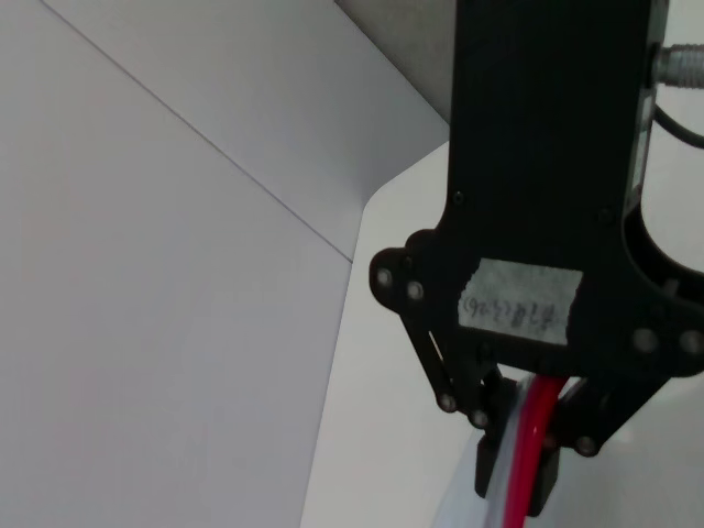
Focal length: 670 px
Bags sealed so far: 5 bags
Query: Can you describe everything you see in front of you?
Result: My black gripper is on the right, with a light label bearing handwriting stuck to its body. Its jaws hold a red strip along with some whitish, translucent material. Around it are plain pale panels and surfaces, with a darker grey patch near the top.
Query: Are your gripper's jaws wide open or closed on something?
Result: Closed on something
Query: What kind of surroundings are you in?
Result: I'm in a plain indoor space with smooth, pale white or grey surfaces.
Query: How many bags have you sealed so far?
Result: I have sealed 5 bags so far.
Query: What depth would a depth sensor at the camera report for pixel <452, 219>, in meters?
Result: 0.117
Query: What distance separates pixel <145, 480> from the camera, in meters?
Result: 0.352
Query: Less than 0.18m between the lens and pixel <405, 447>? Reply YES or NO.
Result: NO.
